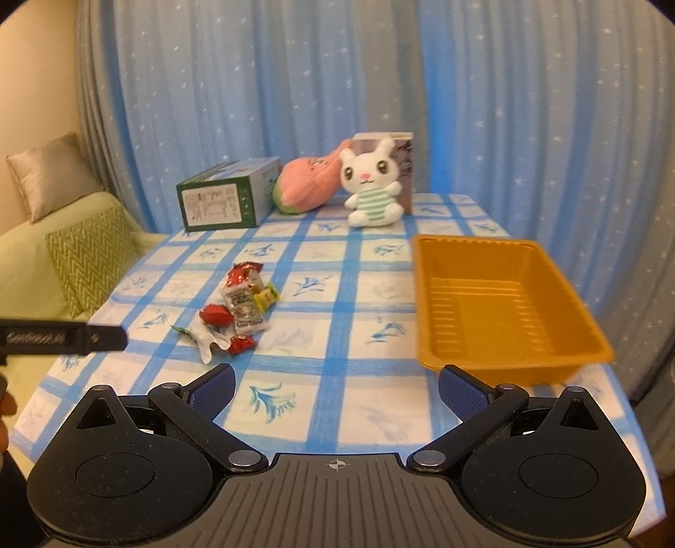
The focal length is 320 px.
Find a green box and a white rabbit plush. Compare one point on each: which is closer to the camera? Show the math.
Green box: at (230, 194), depth: about 68.4 cm
White rabbit plush: at (369, 175), depth: about 61.8 cm
Depths: 61.8 < 68.4
Closer: white rabbit plush
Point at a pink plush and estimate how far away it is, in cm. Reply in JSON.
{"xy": [306, 183], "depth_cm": 71.3}
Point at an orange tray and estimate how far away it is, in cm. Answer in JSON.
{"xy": [498, 311], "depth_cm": 41.5}
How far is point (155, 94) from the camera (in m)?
1.000
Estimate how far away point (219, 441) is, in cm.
6.2
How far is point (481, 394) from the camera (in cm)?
9.2
